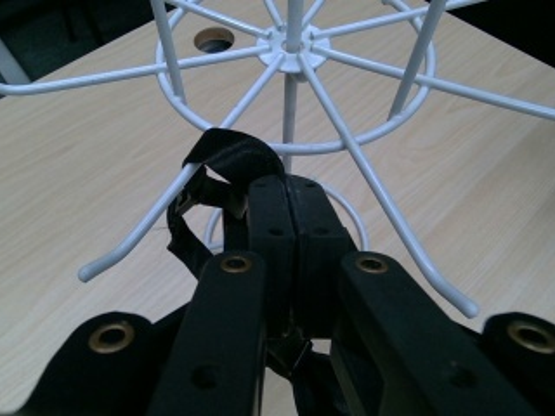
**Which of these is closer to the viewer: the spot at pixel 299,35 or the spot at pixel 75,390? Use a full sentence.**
Of the spot at pixel 75,390 and the spot at pixel 299,35, the one nearer the lens is the spot at pixel 75,390.

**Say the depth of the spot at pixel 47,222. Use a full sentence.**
The picture puts the spot at pixel 47,222 at a depth of 12.7 inches.

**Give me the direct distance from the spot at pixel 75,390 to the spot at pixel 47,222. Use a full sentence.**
The real-world distance between the spot at pixel 75,390 and the spot at pixel 47,222 is approximately 12.8 inches.

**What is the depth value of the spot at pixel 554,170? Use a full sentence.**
From the viewpoint of this photo, the spot at pixel 554,170 is 14.6 inches away.

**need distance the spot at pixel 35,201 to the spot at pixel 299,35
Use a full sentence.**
The Euclidean distance from the spot at pixel 35,201 to the spot at pixel 299,35 measures 12.1 inches.

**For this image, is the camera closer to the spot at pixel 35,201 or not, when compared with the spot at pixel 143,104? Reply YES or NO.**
YES.

